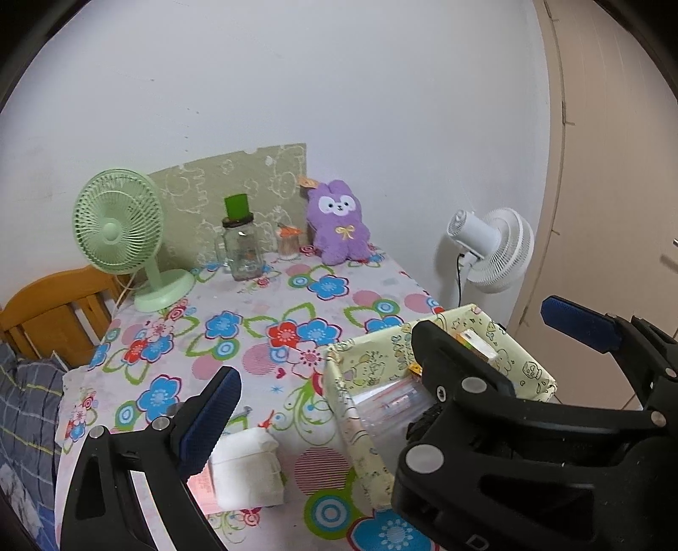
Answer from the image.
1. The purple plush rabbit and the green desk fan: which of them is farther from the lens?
purple plush rabbit
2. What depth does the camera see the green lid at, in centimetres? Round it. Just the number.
48
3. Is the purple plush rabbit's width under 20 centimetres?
yes
